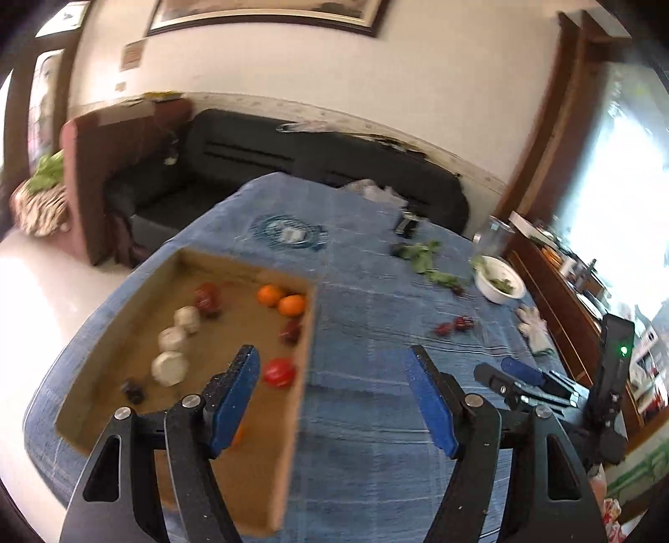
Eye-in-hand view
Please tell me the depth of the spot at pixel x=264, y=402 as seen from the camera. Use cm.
About 23.0cm
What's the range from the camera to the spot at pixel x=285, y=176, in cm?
About 72.3cm
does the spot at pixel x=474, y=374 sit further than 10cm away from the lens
Yes
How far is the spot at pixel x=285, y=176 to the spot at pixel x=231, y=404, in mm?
About 745mm
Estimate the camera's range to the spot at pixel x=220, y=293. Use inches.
About 12.8in
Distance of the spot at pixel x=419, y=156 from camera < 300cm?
Yes
